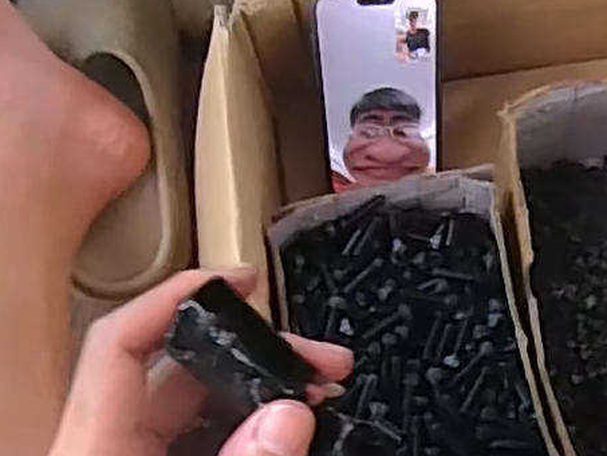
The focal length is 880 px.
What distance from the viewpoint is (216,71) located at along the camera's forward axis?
486 millimetres

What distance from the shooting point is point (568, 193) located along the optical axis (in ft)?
1.78

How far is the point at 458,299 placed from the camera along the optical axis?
466mm

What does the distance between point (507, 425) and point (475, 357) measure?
1.50 inches

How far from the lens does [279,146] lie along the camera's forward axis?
0.59 metres

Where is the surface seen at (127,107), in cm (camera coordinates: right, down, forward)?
(-10.5, -7.3, 54.5)

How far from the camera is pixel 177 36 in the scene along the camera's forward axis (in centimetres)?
59.8

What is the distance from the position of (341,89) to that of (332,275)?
0.11 meters

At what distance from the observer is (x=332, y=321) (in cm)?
45.2

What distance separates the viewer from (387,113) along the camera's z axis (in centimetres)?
50.6

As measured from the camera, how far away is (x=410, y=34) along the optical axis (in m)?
0.49

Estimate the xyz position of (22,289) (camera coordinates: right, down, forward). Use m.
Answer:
(-0.146, 0.032, 0.481)

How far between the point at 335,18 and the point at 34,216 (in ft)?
0.64

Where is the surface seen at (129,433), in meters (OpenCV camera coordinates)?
(-0.050, 0.059, 0.263)

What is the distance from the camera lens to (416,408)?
44.3 cm
